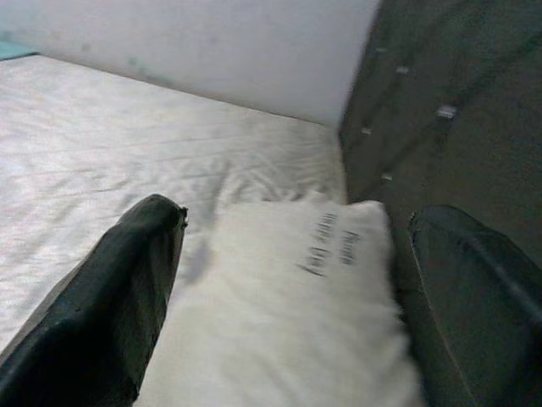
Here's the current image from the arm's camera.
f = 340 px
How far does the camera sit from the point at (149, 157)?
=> 90.0 cm
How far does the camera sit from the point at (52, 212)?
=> 66.9 cm
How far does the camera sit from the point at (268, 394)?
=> 30.5 cm
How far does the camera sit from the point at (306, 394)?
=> 30.6 cm
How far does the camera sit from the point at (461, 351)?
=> 7.9 cm
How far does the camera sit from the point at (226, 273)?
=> 43.2 cm
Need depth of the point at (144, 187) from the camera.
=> 78.9 cm
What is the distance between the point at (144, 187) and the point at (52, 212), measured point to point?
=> 18.8 cm
